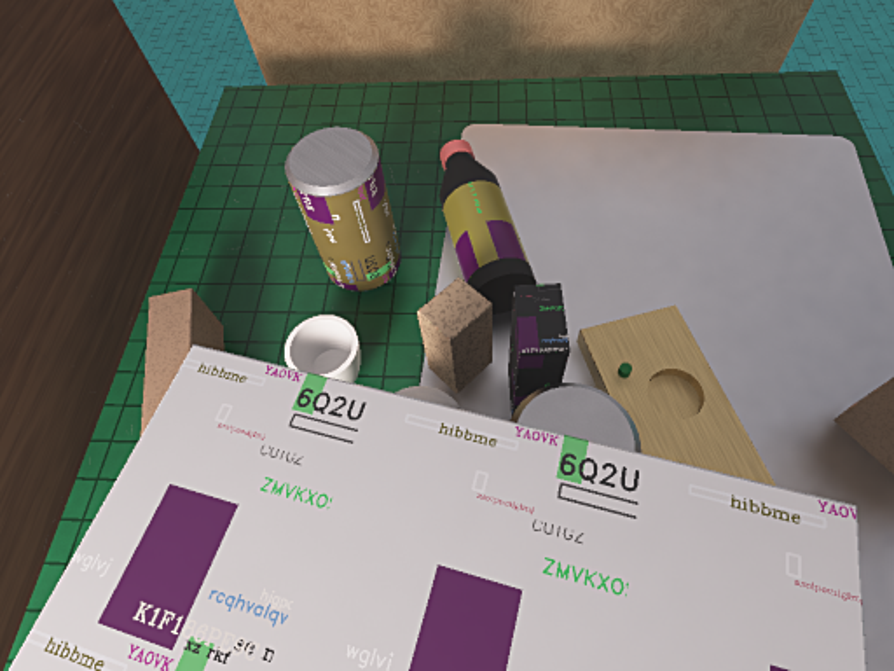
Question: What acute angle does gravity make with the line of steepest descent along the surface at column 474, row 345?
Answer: approximately 0°

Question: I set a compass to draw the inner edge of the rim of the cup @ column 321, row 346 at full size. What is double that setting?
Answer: approximately 5 cm

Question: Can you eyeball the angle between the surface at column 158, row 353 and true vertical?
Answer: approximately 90°

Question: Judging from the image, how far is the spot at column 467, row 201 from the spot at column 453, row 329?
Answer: approximately 14 cm

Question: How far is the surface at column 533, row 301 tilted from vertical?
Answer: approximately 90°

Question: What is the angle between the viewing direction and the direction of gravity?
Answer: approximately 30°

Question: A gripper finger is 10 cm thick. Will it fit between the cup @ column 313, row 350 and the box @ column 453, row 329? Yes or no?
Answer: no

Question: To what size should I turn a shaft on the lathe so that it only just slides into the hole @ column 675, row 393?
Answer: approximately 4 cm

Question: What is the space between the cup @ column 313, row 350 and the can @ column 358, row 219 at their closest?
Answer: approximately 5 cm

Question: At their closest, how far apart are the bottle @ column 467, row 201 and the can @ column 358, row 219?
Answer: approximately 4 cm

